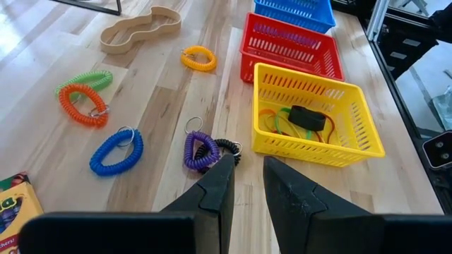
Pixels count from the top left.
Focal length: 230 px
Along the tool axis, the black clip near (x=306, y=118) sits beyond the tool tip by 19.8 centimeters.
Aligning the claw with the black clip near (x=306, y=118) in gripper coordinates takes 9.6 centimeters to the right and 3.6 centimeters down.
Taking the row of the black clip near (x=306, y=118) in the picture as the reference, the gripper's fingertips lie below it.
